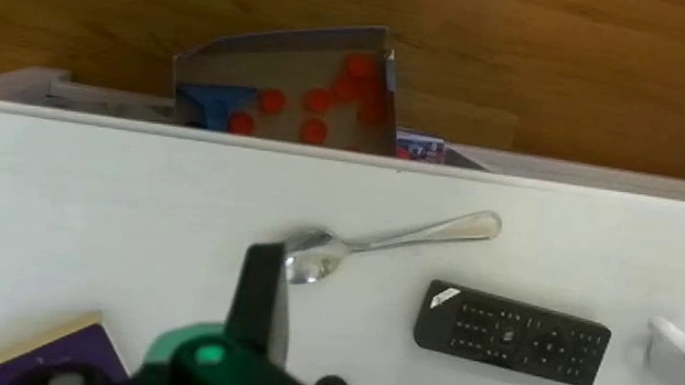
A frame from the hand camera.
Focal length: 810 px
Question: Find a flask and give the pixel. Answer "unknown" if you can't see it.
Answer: unknown

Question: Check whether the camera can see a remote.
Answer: Yes

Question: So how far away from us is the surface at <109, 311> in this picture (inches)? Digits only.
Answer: 24.8

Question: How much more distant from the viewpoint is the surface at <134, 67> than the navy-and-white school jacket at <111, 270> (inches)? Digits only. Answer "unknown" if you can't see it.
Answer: unknown

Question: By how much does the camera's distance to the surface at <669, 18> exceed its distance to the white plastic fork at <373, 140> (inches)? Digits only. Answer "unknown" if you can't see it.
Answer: unknown

